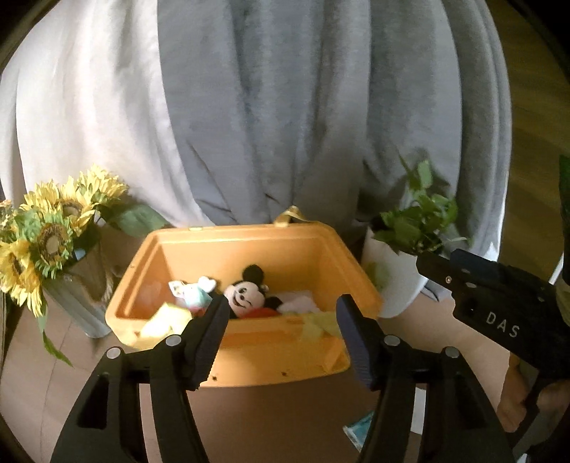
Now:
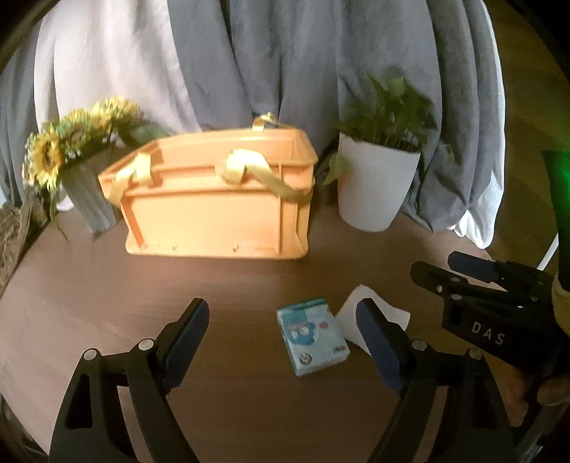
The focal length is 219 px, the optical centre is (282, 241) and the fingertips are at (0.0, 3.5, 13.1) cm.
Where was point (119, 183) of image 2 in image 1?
[148, 339]
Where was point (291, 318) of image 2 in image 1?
[361, 431]
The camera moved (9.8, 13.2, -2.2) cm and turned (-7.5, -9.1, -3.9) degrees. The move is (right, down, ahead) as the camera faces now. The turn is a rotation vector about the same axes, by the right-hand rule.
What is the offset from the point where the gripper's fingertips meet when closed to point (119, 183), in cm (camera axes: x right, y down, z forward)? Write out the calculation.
Match in image 1: (148, 339)
Lens distortion: too large to triangulate
Estimated depth ~ 20.7 cm
Right of the camera ~ -19.9 cm
Down from the camera ~ -7.2 cm
Offset = (right, down, depth) - fingertips = (-19.9, -7.2, 20.7) - (0.0, 3.5, 13.1) = (-19.9, -10.7, 7.6) cm
Is that point where the fingertips would close? no
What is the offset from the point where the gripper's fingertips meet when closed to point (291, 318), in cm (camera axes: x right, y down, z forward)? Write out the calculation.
Match in image 1: (361, 431)
Lens distortion: too large to triangulate
Estimated depth ~ 20.5 cm
Right of the camera ~ 0.9 cm
Down from the camera ~ 7.5 cm
Offset = (right, down, depth) - fingertips = (0.9, 7.5, 20.5) - (0.0, 3.5, 13.1) = (0.9, 4.0, 7.4) cm
Is that point where the fingertips would close? no
